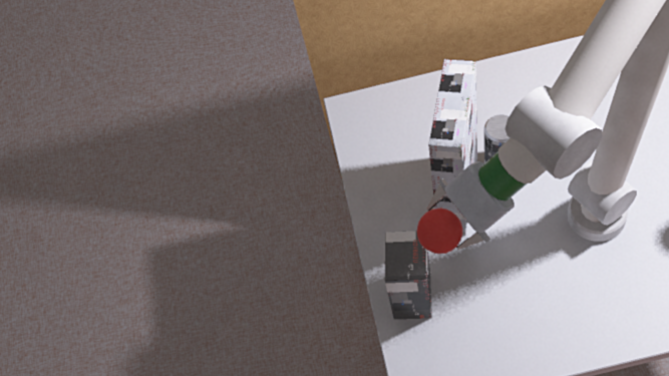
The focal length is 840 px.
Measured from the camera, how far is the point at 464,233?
1621 millimetres

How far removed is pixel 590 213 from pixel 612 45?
57.6 centimetres

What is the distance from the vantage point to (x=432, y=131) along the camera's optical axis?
1408 millimetres

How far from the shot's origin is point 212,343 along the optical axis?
243.1 centimetres

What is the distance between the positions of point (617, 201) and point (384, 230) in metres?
0.45

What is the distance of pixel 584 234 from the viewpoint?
5.155 feet

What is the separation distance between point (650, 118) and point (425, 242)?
0.75 m

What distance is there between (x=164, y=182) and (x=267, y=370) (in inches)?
29.85

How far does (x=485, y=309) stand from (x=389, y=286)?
0.713ft

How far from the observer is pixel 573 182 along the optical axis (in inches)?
60.03

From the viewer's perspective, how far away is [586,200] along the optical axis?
1.51 m

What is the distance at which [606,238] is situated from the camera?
5.136ft

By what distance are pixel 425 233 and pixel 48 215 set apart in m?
1.89

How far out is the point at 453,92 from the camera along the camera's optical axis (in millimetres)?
1445

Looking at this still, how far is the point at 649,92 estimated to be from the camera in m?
1.28

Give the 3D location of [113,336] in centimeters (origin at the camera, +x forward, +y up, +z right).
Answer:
(249.3, -43.7, -64.9)

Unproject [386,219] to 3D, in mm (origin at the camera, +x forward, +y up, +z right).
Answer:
(1677, -62, 104)

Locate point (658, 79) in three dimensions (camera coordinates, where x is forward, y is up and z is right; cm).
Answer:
(125.7, 16.3, 48.7)
